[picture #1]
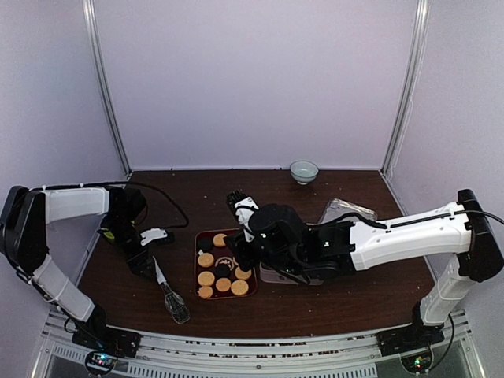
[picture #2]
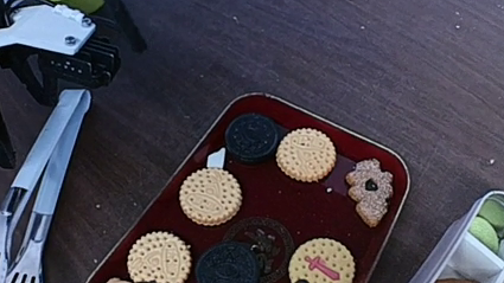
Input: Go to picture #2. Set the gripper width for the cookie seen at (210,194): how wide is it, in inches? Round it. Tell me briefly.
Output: For the cookie seen at (210,194), the width is 2 inches.
